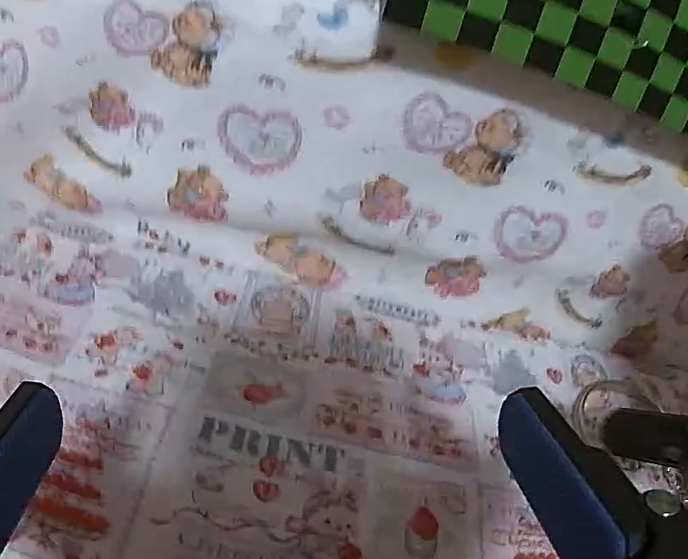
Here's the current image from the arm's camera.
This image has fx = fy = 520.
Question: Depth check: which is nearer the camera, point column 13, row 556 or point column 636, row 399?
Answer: point column 13, row 556

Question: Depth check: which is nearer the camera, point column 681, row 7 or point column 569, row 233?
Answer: point column 681, row 7

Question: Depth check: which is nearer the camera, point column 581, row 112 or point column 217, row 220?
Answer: point column 581, row 112

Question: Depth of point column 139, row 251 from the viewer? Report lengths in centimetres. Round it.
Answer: around 25 cm

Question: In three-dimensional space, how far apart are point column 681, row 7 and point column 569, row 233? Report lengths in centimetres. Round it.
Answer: around 12 cm

